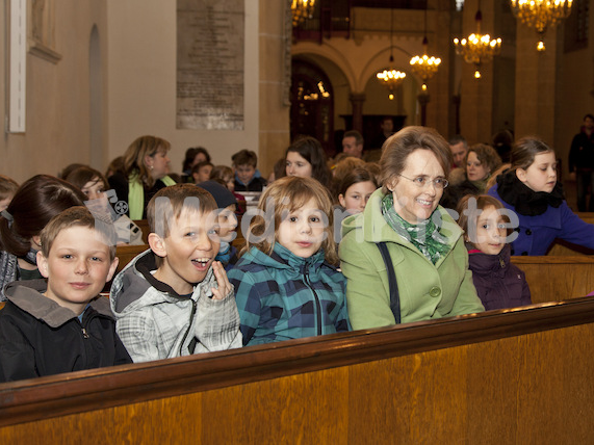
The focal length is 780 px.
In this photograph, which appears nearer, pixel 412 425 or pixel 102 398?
pixel 102 398

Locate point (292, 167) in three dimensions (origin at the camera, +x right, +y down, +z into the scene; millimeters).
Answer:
(-28, -368, 5278)

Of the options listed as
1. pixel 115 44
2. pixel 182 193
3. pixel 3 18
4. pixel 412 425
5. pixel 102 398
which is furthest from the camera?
pixel 115 44

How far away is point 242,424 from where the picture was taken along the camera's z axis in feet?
6.37

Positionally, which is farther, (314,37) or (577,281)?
(314,37)

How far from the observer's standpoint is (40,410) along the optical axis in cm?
163

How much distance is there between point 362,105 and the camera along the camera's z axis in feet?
94.7

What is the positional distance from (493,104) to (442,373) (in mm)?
22690

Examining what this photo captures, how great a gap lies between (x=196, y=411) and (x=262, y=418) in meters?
0.20

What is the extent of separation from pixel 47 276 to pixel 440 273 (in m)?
1.42

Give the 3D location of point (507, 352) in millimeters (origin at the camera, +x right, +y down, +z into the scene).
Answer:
(662, 411, 2460)

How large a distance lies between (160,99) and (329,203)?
27.9 feet

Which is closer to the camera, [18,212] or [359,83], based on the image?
[18,212]

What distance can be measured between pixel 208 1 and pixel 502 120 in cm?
1548

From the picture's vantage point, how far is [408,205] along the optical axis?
2.97 m

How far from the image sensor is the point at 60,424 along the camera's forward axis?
1.67 metres

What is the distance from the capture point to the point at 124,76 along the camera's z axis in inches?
438

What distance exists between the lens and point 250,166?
8.46m

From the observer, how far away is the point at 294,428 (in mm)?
2031

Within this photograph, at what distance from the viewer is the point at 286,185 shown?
308cm

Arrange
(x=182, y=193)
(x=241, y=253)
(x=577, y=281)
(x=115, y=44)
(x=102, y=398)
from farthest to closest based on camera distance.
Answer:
(x=115, y=44)
(x=577, y=281)
(x=241, y=253)
(x=182, y=193)
(x=102, y=398)

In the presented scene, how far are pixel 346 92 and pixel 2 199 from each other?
84.0 feet

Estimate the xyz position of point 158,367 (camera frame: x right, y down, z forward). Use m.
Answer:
(-0.31, 0.33, 1.77)
